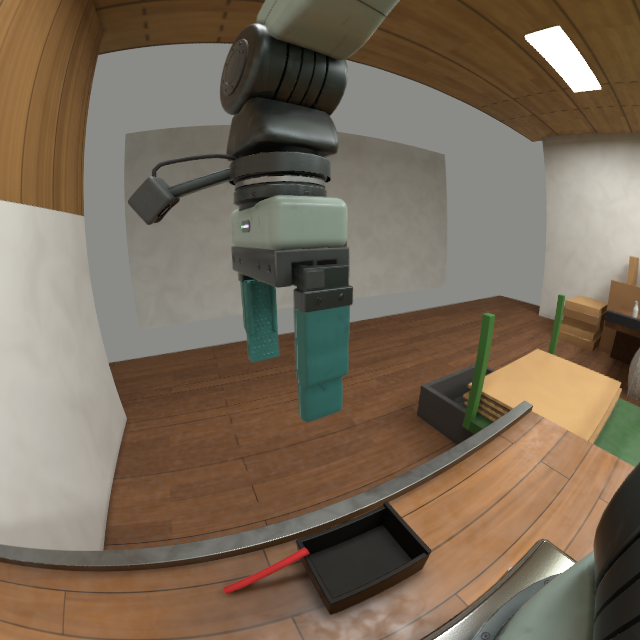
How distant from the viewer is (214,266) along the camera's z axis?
14.755 ft

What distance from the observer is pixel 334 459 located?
1.65 m

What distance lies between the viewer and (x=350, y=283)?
560.6 centimetres

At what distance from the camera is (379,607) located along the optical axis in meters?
0.27

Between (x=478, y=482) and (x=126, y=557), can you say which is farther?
(x=478, y=482)

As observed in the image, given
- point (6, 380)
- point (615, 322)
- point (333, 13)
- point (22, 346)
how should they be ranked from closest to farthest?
point (333, 13), point (6, 380), point (22, 346), point (615, 322)

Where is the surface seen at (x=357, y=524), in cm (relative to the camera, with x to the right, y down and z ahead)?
(5.9, 32.3, 38.4)

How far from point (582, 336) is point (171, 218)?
620.6cm

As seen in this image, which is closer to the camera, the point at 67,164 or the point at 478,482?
the point at 478,482

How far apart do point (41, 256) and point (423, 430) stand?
2.48 metres

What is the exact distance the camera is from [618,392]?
41.87 inches

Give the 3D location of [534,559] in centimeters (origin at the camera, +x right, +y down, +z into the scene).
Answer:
(17.4, 19.4, 13.5)

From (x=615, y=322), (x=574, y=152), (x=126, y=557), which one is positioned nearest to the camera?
(x=126, y=557)

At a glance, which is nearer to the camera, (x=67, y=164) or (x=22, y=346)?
(x=22, y=346)

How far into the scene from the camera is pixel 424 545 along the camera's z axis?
314mm

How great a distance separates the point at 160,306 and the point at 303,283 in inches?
191.68

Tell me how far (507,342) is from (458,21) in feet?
11.62

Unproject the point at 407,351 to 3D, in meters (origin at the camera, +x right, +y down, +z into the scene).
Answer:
(0.974, 0.350, 3.166)

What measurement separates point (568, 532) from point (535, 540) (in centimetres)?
7.8

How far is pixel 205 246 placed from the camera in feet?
14.28

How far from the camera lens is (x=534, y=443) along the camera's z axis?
54.9 centimetres

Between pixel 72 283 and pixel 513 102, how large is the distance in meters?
4.91

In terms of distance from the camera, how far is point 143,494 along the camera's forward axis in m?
1.27
